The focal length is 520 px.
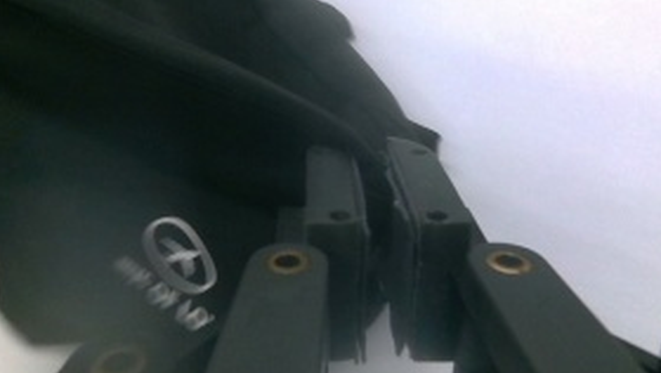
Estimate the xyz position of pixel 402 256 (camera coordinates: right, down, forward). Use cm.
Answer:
(1.2, 1.1, 8.4)

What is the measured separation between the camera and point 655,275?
17.3cm

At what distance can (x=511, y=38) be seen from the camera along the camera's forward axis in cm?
25.7

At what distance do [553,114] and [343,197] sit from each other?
16.7 centimetres

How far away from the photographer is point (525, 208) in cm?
19.4

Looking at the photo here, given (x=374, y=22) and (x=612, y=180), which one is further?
(x=374, y=22)

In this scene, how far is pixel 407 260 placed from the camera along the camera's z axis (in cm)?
8.2

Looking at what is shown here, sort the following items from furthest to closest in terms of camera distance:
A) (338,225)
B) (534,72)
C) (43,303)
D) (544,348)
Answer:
(534,72) > (43,303) > (338,225) > (544,348)

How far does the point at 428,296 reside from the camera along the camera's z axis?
0.080 m

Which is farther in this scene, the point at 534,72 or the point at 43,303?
the point at 534,72

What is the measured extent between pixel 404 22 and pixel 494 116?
3.27 inches

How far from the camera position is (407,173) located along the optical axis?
0.307 ft

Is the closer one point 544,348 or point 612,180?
point 544,348

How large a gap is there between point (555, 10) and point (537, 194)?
0.127 meters

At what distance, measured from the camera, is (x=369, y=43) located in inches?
10.48

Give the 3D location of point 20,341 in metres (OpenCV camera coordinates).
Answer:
(-0.107, 0.053, 0.179)

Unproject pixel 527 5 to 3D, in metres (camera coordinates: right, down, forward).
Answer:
(0.107, -0.098, 0.274)

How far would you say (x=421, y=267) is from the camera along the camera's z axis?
0.079m

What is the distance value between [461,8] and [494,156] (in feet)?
0.360

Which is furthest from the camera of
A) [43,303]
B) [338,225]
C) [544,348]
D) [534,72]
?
[534,72]

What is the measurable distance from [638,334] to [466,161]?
83mm

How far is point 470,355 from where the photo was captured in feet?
0.237
